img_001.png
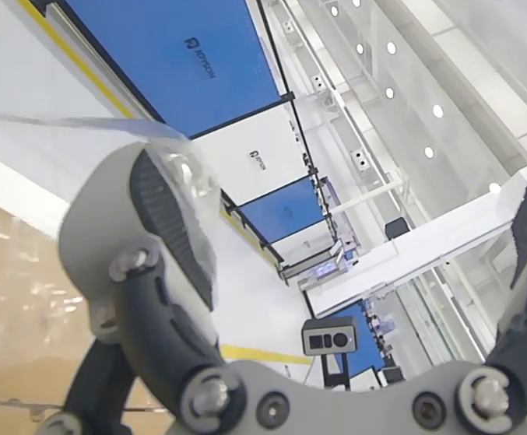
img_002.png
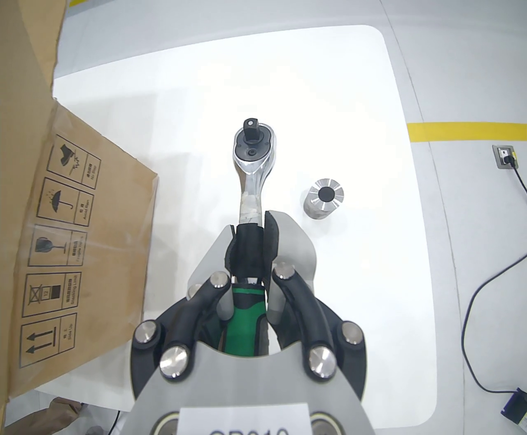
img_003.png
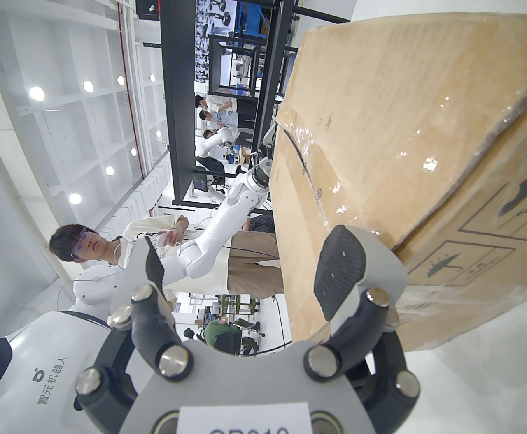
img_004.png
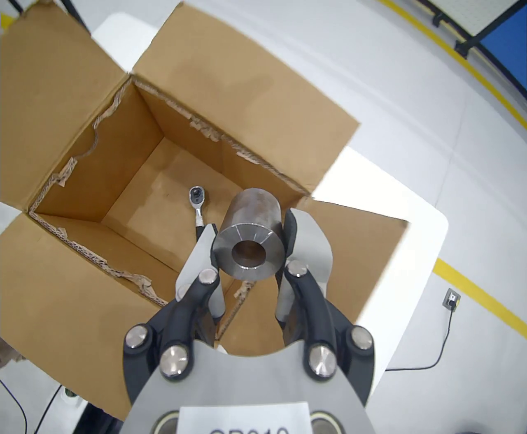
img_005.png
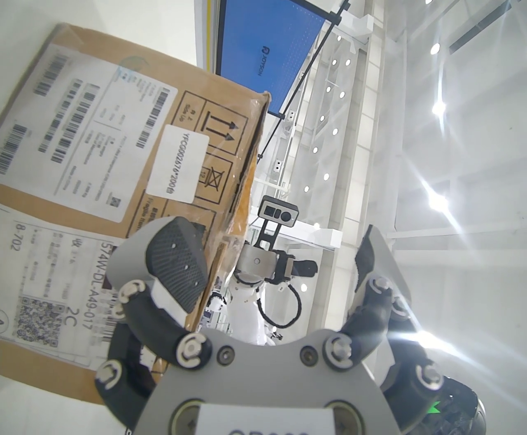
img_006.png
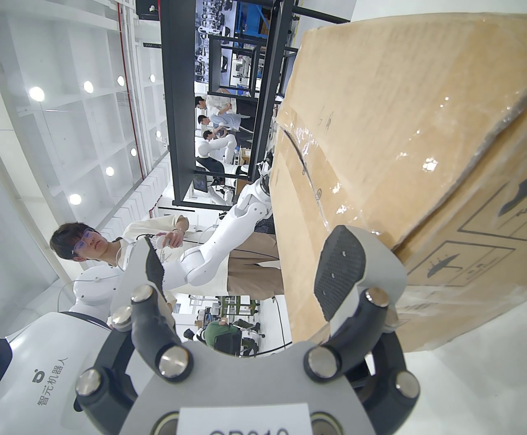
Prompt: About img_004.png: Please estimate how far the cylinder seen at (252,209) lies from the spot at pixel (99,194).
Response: 34cm

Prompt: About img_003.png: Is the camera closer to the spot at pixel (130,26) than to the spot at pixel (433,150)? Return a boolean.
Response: False

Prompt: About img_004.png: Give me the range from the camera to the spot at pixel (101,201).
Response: 34cm

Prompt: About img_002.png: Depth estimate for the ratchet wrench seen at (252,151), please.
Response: 14cm

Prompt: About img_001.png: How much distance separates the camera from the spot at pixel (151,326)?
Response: 8cm

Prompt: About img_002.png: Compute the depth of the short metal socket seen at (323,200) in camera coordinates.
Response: 22cm

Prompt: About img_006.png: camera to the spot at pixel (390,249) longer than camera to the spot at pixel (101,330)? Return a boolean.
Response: False

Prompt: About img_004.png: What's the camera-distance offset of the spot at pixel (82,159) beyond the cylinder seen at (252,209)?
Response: 15cm

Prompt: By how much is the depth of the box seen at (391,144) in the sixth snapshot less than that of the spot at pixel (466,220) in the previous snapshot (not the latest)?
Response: 327cm

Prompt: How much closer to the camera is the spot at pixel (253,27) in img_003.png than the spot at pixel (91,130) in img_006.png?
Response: 137cm

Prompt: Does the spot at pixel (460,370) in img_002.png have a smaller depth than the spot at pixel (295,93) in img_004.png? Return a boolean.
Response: False

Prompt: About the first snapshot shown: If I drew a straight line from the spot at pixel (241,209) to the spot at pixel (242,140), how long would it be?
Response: 110cm

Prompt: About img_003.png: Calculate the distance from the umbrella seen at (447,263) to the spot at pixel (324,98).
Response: 15cm

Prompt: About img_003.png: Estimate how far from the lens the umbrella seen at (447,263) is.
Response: 8cm

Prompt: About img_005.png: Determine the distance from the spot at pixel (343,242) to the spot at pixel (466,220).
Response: 268cm

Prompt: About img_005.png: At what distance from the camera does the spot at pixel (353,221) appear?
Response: 558cm

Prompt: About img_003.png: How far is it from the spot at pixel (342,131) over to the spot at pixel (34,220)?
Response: 502cm

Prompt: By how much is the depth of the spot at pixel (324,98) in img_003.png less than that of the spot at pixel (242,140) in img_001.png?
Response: 332cm

